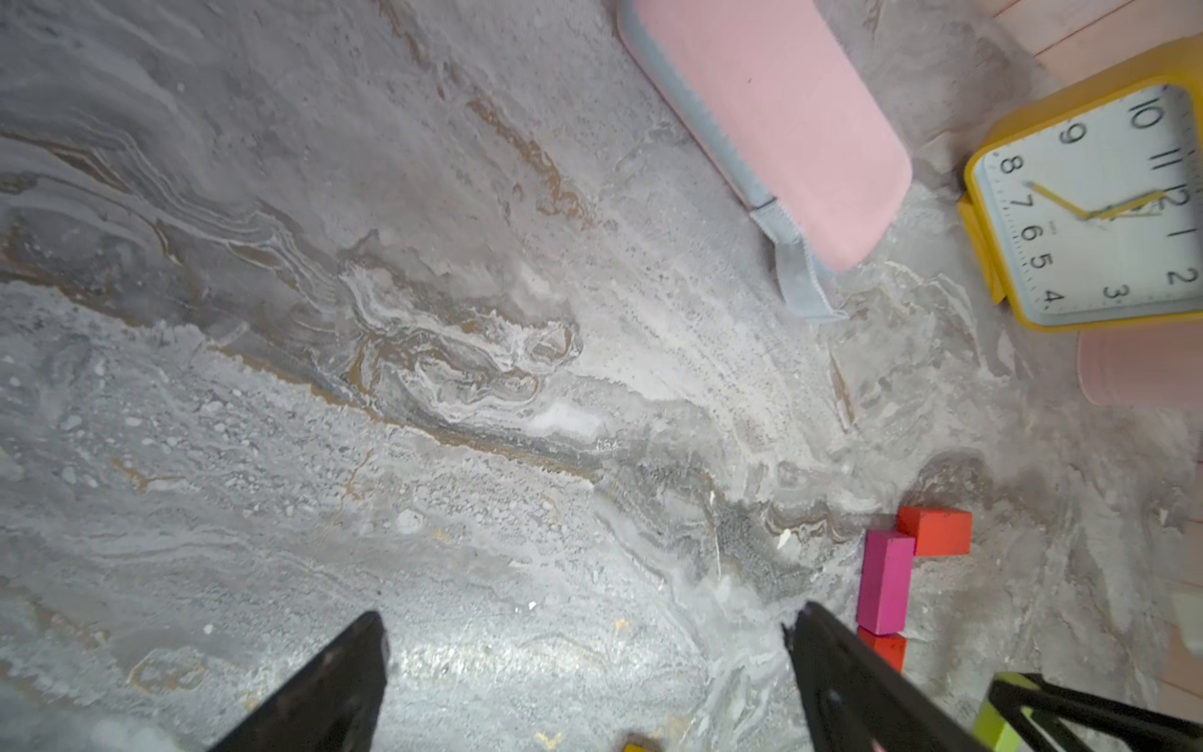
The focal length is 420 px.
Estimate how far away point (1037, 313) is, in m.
0.315
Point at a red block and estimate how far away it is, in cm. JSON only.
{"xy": [942, 528], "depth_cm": 29.1}
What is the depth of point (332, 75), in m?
0.164
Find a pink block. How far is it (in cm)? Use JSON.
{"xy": [887, 544], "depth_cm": 27.3}
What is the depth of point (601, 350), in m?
0.210
